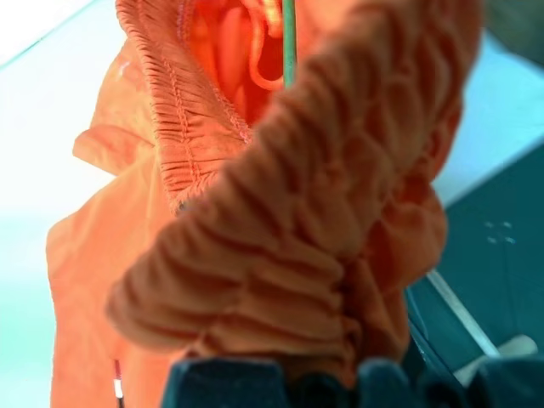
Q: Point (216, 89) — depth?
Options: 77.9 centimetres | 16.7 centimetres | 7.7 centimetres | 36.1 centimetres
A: 16.7 centimetres
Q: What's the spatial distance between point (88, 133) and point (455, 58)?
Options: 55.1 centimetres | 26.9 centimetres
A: 26.9 centimetres
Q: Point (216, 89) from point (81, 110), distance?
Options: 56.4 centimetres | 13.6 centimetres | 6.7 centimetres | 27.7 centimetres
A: 27.7 centimetres
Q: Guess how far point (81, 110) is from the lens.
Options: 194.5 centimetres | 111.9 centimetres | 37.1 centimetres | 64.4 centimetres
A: 37.1 centimetres
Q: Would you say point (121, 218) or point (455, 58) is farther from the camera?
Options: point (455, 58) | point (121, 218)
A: point (121, 218)
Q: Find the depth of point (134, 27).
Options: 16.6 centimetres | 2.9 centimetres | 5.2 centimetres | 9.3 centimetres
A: 16.6 centimetres
